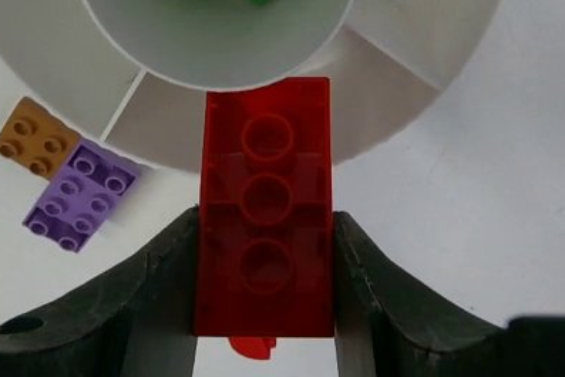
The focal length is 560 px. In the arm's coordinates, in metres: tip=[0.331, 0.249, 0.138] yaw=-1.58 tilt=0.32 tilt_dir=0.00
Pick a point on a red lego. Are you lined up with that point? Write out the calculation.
Red lego: pixel (265, 275)
Going straight down, the gripper lands at: (267, 220)
Error right in the image: about 0.000 m
Error up in the image: about 0.001 m
Image right, in the arm's axes = (cos(yaw), sin(yaw)) = (cos(-1.58), sin(-1.58)) = (-0.009, -1.000)
Image up, in the arm's axes = (-sin(yaw), cos(yaw)) = (1.000, -0.009)
Move = error right * image right + error up * image up = 0.000 * (-0.009, -1.000) + 0.001 * (1.000, -0.009) = (0.001, 0.000) m
Target = tip + move = (0.331, 0.249) + (0.001, 0.000) = (0.332, 0.249) m
Length of the move = sqrt(0.001^2 + 0.000^2) = 0.001 m
Lined up (within 0.02 m)? 0.001 < 0.02, so yes
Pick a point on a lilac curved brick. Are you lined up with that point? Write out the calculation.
Lilac curved brick: pixel (94, 178)
Going straight down, the gripper lands at: (267, 220)
Error right in the image: about -0.087 m
Error up in the image: about -0.053 m, ignoring height (the point only appears above the landing spot because of the viewpoint)
Image right, in the arm's axes = (cos(yaw), sin(yaw)) = (cos(-1.58), sin(-1.58)) = (-0.009, -1.000)
Image up, in the arm's axes = (-sin(yaw), cos(yaw)) = (1.000, -0.009)
Move = error right * image right + error up * image up = -0.087 * (-0.009, -1.000) + (-0.053) * (1.000, -0.009) = (-0.052, 0.087) m
Target = tip + move = (0.331, 0.249) + (-0.052, 0.087) = (0.279, 0.336) m
Length of the move = sqrt((-0.052)^2 + 0.087^2) = 0.101 m
Lined up (within 0.02 m)? 0.101 >= 0.02, so no
